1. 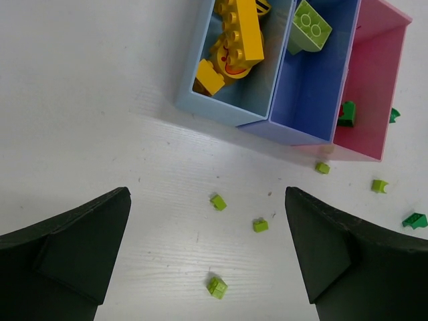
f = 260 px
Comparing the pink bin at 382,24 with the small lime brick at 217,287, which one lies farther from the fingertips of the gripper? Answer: The pink bin.
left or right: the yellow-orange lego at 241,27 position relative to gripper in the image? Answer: Right.
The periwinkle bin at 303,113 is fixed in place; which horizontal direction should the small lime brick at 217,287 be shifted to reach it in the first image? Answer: Right.
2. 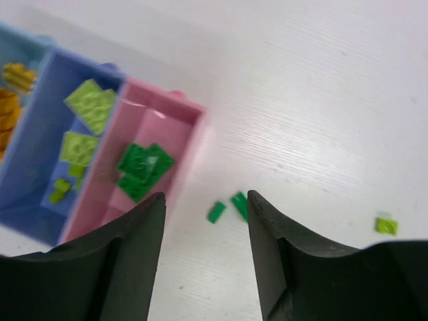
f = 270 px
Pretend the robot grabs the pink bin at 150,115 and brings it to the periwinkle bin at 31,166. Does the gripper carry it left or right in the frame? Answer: Left.
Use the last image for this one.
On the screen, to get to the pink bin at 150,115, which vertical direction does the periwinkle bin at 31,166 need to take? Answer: Up.
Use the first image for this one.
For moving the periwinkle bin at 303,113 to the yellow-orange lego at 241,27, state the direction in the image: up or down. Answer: Up.
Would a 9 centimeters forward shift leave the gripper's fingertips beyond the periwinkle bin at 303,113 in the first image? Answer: No.
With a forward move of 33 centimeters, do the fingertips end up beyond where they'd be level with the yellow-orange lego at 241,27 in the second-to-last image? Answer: Yes.
